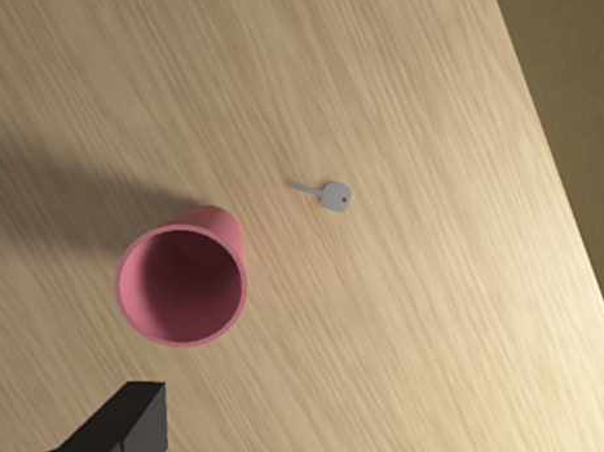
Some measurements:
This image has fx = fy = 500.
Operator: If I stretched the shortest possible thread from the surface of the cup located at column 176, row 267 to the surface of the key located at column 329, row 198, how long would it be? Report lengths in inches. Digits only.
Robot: 2
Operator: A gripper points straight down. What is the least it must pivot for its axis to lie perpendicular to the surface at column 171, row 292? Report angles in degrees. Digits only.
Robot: 84
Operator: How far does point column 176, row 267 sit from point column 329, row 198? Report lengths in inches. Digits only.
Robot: 5
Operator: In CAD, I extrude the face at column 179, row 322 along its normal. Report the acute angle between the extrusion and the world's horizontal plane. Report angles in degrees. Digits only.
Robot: 6
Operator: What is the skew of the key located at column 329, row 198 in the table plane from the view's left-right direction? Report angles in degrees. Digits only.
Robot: 17
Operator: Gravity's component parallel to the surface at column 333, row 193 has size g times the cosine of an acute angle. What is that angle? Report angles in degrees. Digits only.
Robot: 89
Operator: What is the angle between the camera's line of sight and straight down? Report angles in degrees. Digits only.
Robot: 14
